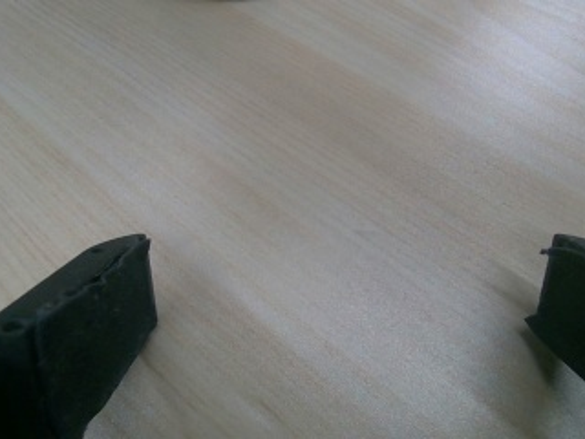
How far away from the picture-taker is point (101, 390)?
0.222 ft

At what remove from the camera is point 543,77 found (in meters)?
0.130

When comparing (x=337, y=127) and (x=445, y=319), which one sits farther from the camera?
(x=337, y=127)

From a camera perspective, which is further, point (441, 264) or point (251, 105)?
point (251, 105)

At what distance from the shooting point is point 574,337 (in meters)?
0.068

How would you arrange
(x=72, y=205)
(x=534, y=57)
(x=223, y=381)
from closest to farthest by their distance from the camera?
(x=223, y=381) → (x=72, y=205) → (x=534, y=57)

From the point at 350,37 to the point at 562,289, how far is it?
0.109 meters

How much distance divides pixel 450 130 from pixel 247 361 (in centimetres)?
8.9

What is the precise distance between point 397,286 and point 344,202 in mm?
27

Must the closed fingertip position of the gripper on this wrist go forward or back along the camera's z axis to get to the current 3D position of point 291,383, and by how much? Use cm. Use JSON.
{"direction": "back", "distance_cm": 2.1}

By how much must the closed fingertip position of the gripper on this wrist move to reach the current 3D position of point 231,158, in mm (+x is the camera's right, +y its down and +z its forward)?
(-31, -25, 7)

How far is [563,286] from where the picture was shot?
7.0cm

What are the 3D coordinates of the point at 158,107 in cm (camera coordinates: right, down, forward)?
(-4.3, -3.6, 12.9)

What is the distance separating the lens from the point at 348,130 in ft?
0.402

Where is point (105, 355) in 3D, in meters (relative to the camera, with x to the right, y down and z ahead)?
(-0.032, 0.023, 0.068)

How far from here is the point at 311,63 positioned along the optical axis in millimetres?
136

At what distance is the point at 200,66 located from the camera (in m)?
0.136

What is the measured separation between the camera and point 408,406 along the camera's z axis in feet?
0.288

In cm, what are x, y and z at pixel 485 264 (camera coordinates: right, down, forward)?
(5.0, 1.2, 10.2)

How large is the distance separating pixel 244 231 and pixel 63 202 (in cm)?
5.3

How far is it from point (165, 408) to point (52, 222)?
0.198ft

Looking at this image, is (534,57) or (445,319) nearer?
(445,319)

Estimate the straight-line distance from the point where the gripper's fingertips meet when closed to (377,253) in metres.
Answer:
0.013

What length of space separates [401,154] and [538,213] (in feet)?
0.135

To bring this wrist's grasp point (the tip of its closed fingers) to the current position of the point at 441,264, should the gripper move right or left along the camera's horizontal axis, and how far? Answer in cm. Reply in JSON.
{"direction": "right", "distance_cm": 2.6}

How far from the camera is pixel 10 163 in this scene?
12.1 cm

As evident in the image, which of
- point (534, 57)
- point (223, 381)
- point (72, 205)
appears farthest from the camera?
point (534, 57)
